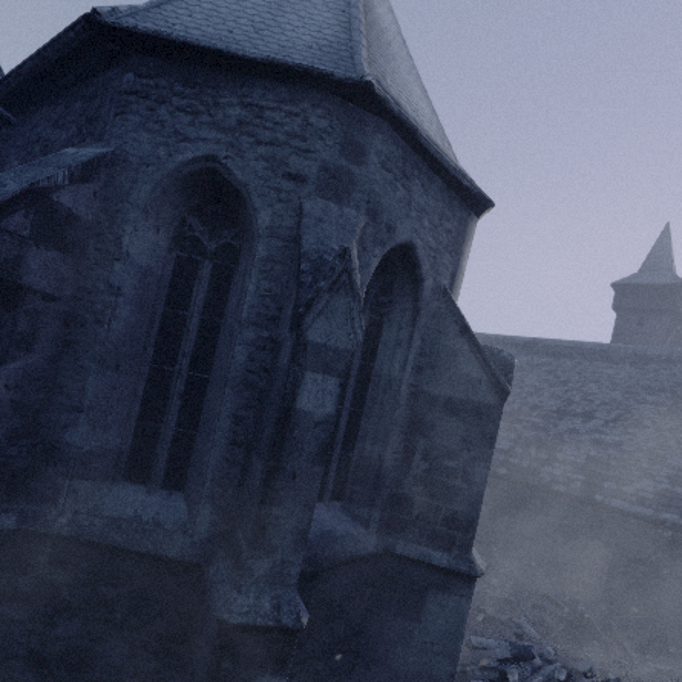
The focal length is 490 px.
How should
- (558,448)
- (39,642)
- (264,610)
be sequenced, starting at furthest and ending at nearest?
(558,448)
(39,642)
(264,610)

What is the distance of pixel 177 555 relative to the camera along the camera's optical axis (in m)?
4.92

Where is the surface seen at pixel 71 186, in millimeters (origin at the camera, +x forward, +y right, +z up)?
(5263, -2621, 1481)

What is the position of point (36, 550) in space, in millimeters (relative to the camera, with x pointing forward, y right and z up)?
(4931, -2988, -2101)

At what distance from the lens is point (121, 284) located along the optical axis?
547 centimetres

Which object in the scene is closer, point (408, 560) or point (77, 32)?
point (77, 32)

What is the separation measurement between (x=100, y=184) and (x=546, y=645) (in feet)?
32.7

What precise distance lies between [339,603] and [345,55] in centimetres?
663

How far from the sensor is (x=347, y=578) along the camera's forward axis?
6.02 meters

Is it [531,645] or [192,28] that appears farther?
[531,645]

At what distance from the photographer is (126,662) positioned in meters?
4.72

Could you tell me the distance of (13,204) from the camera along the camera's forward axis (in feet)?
15.7

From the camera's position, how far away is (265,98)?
557cm

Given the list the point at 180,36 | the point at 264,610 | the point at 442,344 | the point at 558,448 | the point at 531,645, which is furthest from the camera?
the point at 558,448

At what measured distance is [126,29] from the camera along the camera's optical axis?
5613 millimetres

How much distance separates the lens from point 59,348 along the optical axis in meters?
5.37

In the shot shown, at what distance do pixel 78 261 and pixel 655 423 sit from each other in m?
17.1

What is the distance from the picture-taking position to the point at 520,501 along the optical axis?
50.1 ft

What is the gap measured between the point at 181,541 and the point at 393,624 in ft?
11.1

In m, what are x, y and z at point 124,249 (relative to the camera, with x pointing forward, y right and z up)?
(5.49, -2.23, 0.92)

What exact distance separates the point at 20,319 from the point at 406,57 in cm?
655

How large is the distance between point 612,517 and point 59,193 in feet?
49.0

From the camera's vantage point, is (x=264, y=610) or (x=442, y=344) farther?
(x=442, y=344)
